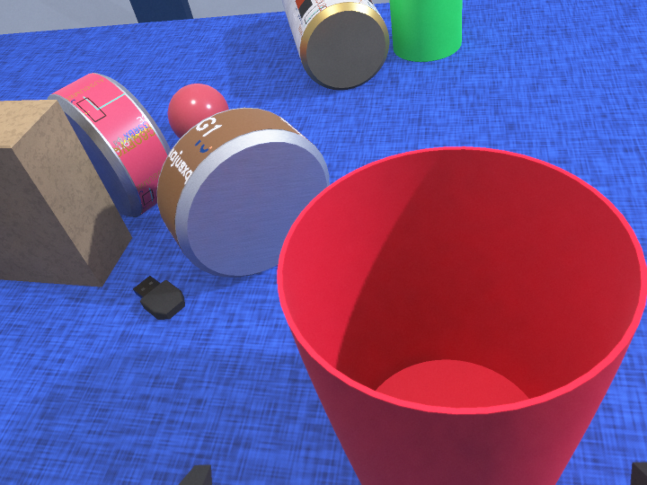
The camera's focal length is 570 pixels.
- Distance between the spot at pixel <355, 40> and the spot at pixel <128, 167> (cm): 18.9 centimeters
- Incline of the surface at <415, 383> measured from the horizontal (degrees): 0 deg
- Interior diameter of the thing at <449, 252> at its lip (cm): 9.2 centimeters
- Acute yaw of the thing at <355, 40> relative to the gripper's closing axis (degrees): 80 deg
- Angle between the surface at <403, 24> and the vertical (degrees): 0 deg
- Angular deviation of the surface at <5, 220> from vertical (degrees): 0 deg
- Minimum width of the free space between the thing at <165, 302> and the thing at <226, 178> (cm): 2.0 centimeters
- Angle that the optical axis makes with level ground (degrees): 44 deg
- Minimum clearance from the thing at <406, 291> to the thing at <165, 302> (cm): 11.2 centimeters
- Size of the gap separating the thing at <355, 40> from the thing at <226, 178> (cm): 12.2 centimeters
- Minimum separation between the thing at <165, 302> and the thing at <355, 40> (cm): 19.5 centimeters
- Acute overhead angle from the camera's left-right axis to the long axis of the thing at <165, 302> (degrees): 42 deg
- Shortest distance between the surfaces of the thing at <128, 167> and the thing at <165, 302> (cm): 4.5 centimeters
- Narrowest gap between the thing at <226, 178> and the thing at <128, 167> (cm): 3.8 centimeters
